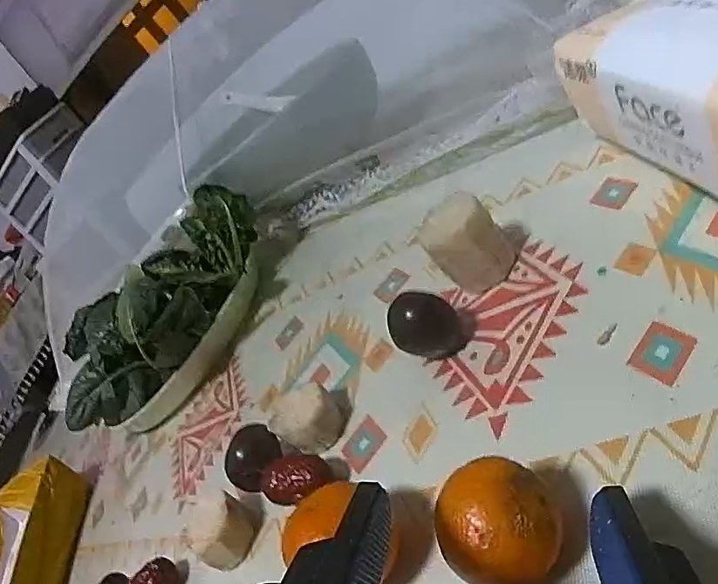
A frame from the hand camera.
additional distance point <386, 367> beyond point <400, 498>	5 cm.
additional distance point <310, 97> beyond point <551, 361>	18 cm.
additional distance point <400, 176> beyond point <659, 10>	16 cm.
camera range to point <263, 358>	30 cm.
